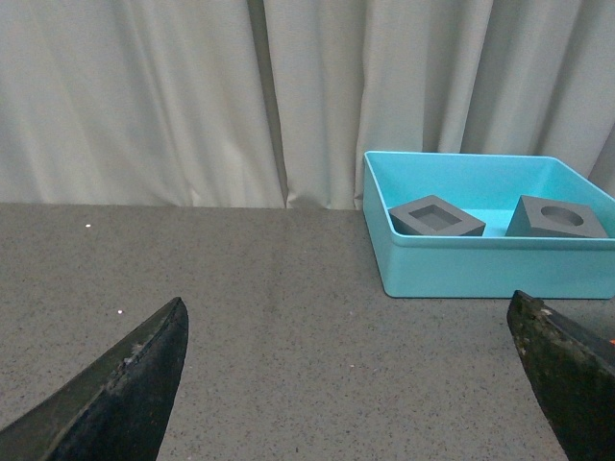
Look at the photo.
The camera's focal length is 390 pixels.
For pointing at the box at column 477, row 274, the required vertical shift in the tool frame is down.
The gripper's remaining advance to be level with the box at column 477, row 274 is 29.3 centimeters.
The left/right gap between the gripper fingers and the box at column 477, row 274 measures 19.3 centimeters right.
